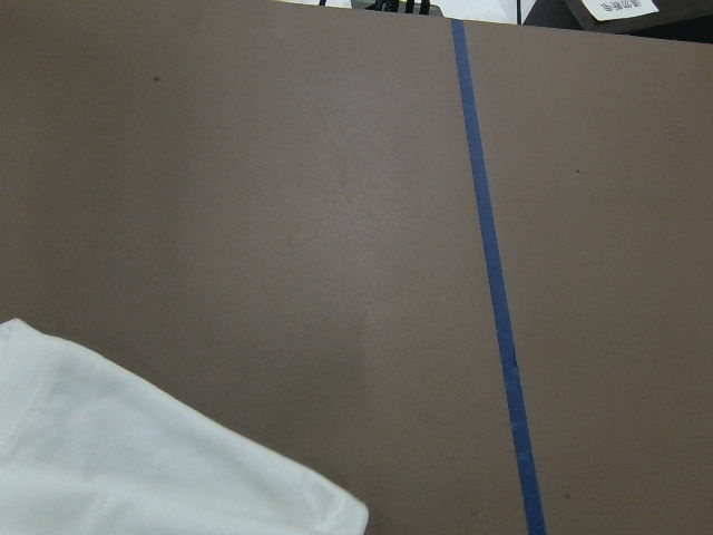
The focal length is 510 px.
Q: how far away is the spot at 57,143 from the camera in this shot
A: It's about 30.6 centimetres away.
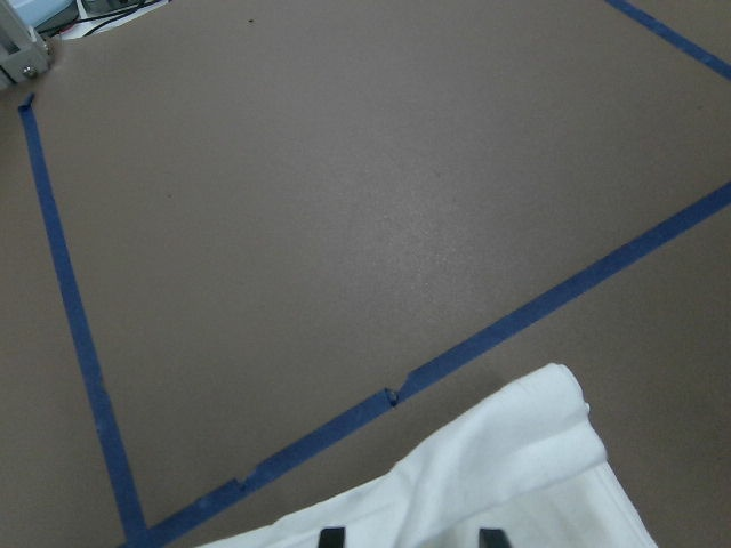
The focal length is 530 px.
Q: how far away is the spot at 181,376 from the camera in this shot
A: It's about 26.4 centimetres away.
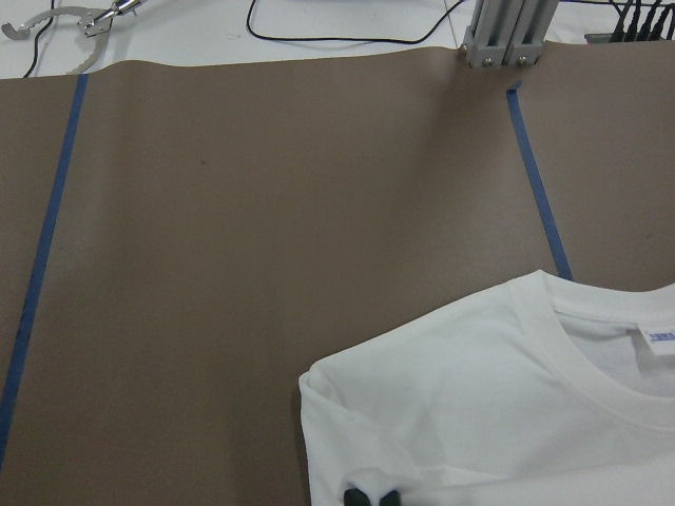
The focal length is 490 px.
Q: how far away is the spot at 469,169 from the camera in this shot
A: It's about 41.3 centimetres away.
